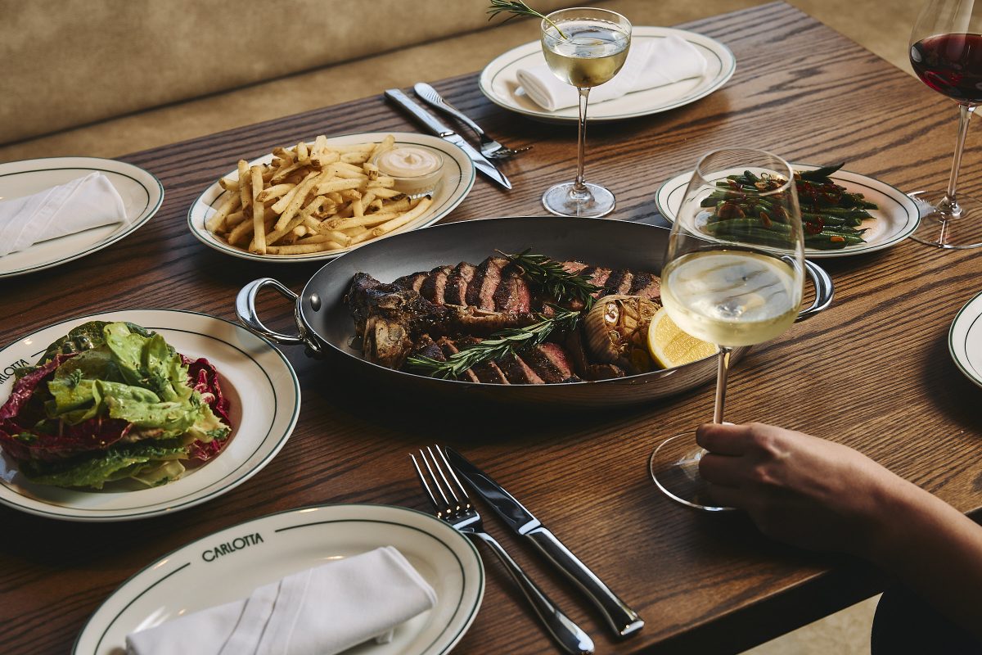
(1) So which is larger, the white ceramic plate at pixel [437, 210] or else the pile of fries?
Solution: The white ceramic plate
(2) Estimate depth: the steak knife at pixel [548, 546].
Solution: Roughly 88.3 cm
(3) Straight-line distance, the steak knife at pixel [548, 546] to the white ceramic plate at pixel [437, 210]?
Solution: Roughly 38.6 cm
